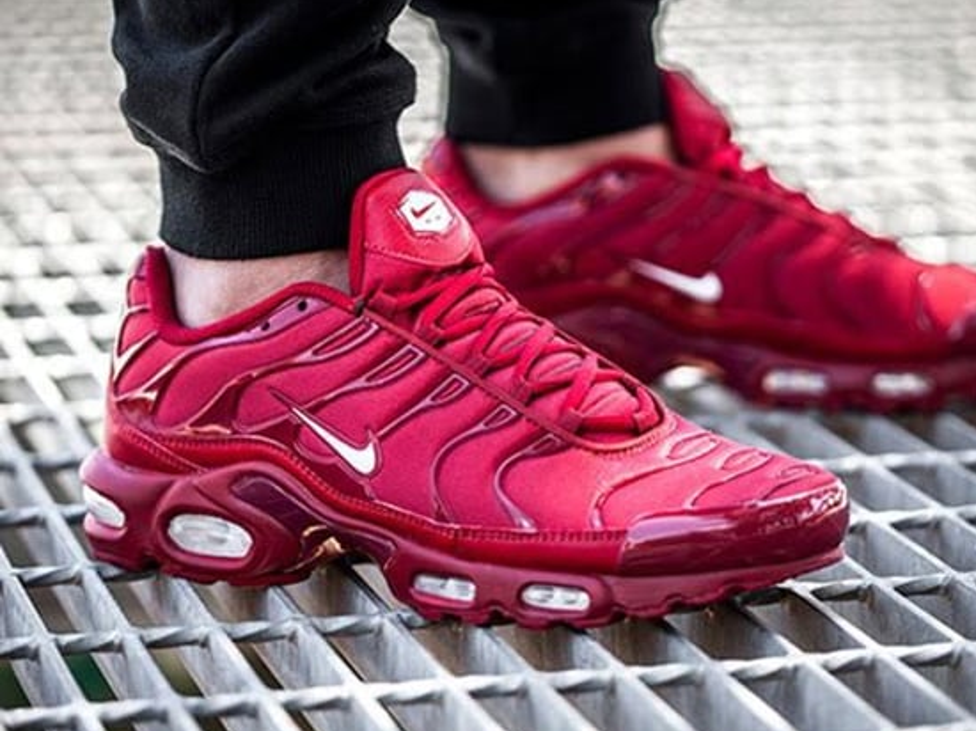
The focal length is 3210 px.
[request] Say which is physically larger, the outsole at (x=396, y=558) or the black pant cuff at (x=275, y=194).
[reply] the outsole
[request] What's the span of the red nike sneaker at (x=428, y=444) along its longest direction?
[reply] around 0.28 metres
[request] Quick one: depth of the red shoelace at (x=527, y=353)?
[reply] around 1.21 metres
